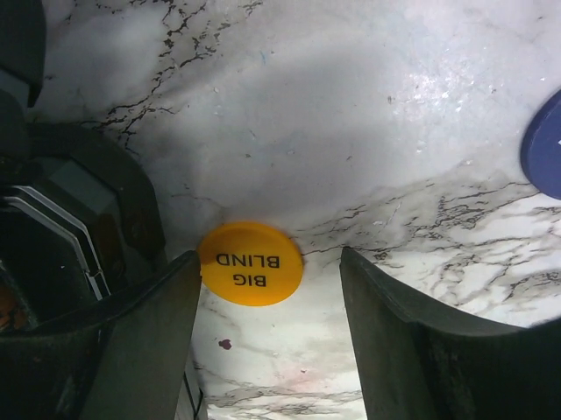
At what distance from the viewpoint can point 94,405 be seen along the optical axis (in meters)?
0.068

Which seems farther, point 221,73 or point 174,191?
point 174,191

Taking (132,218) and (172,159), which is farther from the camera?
(172,159)

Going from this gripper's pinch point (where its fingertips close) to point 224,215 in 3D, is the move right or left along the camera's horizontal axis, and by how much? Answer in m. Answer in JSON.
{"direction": "left", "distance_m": 0.019}

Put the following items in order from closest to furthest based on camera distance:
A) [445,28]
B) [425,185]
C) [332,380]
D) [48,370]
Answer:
[48,370], [445,28], [425,185], [332,380]

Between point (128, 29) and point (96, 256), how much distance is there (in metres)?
0.071

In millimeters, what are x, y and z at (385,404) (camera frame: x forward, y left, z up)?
(86, -26, -49)

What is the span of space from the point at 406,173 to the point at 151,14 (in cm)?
10.0

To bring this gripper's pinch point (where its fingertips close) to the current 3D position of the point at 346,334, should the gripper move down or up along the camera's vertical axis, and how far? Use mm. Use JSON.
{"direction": "down", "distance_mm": 45}

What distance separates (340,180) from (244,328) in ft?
0.337

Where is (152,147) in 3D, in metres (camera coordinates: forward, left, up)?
(0.129, 0.049, 0.025)

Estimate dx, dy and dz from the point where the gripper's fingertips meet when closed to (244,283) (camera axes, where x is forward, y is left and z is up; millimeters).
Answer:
(11, 12, -13)

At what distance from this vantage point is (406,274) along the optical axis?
0.154 meters

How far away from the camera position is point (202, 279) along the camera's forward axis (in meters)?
0.162

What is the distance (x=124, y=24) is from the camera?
106 millimetres

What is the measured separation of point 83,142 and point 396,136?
101 millimetres

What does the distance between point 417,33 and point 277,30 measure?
0.042 meters

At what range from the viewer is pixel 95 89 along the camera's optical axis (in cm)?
11.8

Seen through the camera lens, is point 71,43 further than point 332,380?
No

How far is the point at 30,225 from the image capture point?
13.0 centimetres

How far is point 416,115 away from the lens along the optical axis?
0.114m

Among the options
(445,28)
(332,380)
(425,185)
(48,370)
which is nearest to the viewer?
(48,370)

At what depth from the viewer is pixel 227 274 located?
0.519 feet

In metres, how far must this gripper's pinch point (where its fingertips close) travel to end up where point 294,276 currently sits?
0.016

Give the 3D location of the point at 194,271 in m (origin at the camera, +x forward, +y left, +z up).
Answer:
(0.139, 0.036, -0.024)

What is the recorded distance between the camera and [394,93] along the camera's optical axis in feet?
0.363
